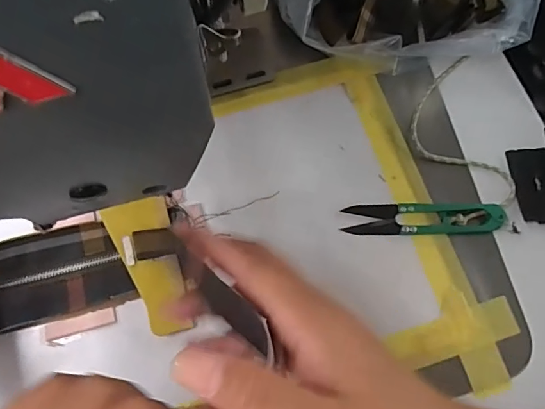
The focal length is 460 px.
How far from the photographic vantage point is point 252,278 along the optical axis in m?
0.19

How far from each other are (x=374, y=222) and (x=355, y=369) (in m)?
0.15

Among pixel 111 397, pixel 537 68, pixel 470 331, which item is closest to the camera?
pixel 111 397

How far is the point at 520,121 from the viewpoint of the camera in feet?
1.12

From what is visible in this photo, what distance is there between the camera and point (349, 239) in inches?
12.34

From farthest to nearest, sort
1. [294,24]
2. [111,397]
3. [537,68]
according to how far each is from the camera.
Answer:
[537,68]
[294,24]
[111,397]

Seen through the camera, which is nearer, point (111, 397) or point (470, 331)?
point (111, 397)

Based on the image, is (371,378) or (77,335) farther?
(77,335)

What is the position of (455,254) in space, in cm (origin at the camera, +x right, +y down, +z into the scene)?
(12.2, 3.3, 30.8)

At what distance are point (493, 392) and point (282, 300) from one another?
17.4 cm

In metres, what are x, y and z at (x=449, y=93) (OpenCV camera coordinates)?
(0.135, -0.085, 0.352)

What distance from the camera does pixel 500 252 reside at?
30.9 cm

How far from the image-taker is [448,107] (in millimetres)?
348

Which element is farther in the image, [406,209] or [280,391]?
[406,209]

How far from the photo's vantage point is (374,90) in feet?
1.15

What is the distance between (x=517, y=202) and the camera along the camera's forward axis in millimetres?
317

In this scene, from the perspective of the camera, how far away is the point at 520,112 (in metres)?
0.34

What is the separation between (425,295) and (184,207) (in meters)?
0.17

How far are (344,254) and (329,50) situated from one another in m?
0.14

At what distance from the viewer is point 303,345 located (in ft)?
0.59

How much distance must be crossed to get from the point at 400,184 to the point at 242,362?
0.20 m

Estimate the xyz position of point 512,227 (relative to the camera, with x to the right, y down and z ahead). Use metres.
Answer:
(0.163, 0.015, 0.313)

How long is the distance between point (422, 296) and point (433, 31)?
0.18 metres
